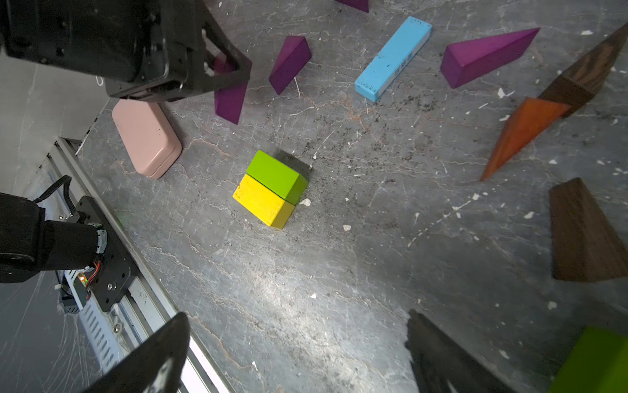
Sideways adjustment for the yellow brick near (x=271, y=209), in centimetres? -> Left by 3.4cm
Where is the green brick near (x=280, y=177) left-right relative to the gripper fingers, and how far, in centimetres? -> Left by 2.6cm
how to center the jaws on the pink case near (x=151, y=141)? left or right, up or down, how much
Measure in centimetres. -> Left by 22.1cm, up by 1.2cm
How far does the arm still need to advance before the fingertips are even with the green brick near (x=280, y=177), in centimetres? -> Approximately 15.0cm
Given the gripper's current pointing direction, how far ahead of the fingertips is the pink case, in centimetres? -> Approximately 25.4cm
fingertips to the yellow brick near (x=271, y=209), forward component along the approach axis only, in centimetres? -> Approximately 13.3cm
